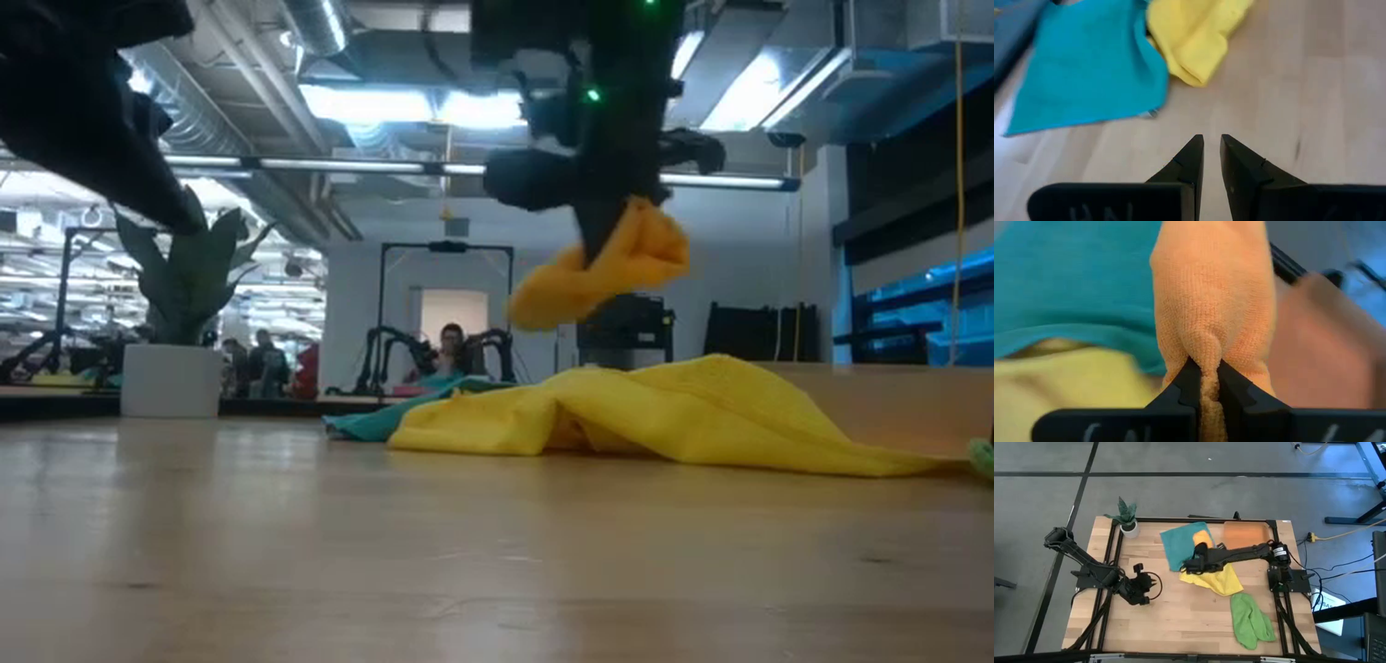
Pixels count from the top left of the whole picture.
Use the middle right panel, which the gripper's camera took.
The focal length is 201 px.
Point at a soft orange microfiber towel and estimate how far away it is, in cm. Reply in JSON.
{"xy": [1211, 301], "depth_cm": 9.8}
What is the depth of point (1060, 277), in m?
0.22
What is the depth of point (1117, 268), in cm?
25.2
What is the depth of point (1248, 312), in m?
0.11
